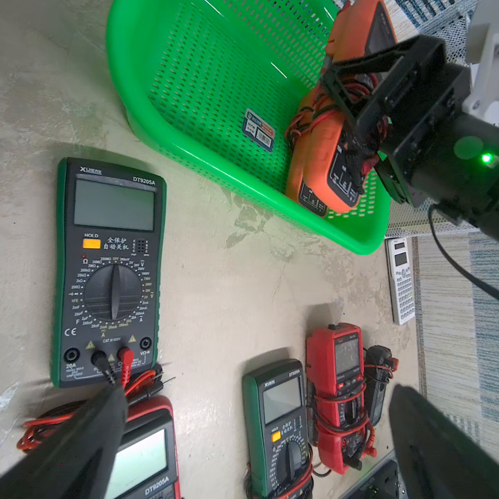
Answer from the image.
Sliding the red multimeter at (334, 345) straight sideways in the image until it meets the green multimeter at (110, 198), which direction would it travel: left or right? Format: JSON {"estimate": "left"}
At a constant speed, which of the red multimeter at (334, 345) or the green multimeter at (110, 198) would the camera reach later if heading straight for it? Format: JSON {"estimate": "the red multimeter"}
Moving a pointer leftward across the image, is the green multimeter at (110, 198) reached after the red multimeter at (334, 345)? Format: JSON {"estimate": "yes"}
